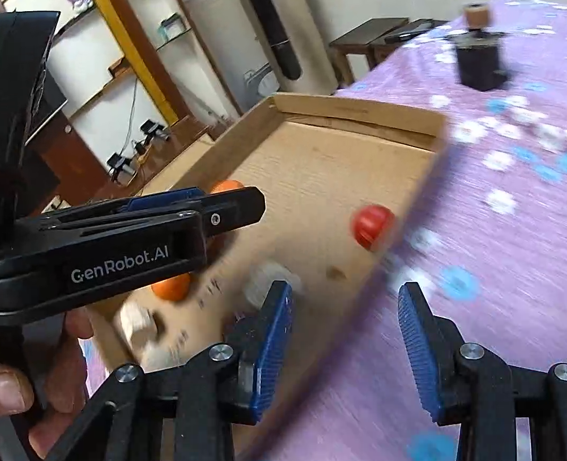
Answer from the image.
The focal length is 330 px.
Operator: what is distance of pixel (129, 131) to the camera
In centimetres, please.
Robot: 180.8 centimetres
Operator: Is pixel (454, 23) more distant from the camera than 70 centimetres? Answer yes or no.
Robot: No
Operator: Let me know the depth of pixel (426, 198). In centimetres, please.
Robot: 22.7 centimetres
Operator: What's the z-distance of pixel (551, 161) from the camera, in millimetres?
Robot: 187 millimetres
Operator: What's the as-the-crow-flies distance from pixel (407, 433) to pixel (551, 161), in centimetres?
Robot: 22.2 centimetres
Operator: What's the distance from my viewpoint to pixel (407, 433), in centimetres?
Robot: 13.7 centimetres
